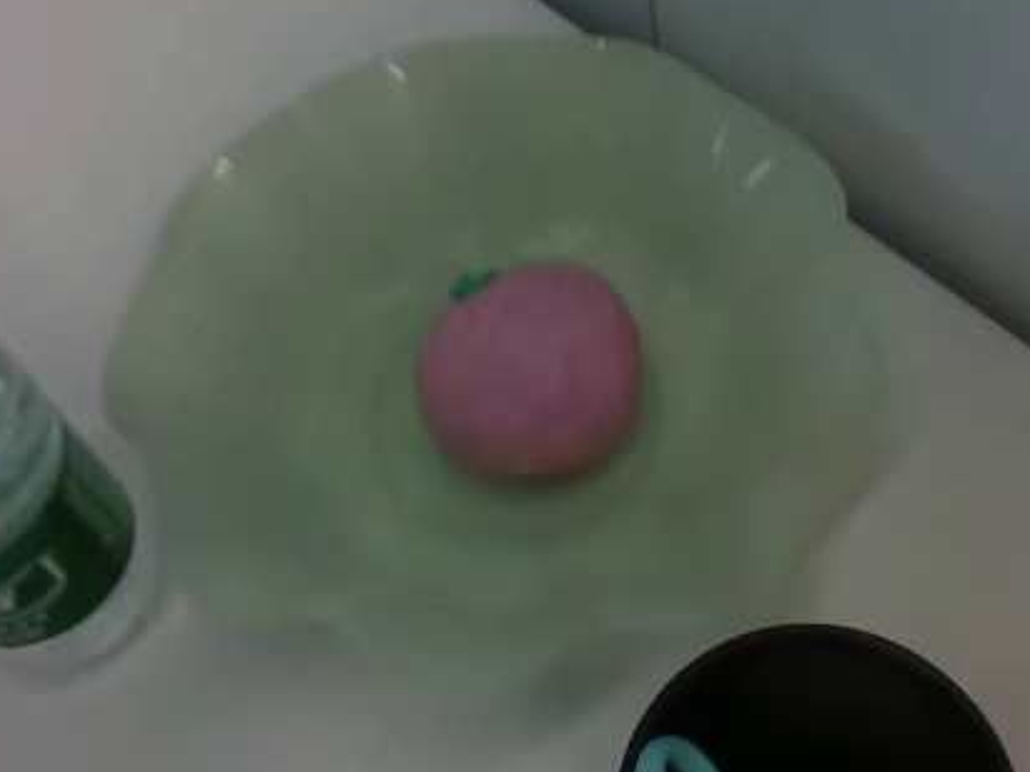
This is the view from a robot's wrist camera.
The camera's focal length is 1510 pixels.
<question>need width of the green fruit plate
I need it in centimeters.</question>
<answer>21.4 cm</answer>
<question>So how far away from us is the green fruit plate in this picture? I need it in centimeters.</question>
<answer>48.1 cm</answer>
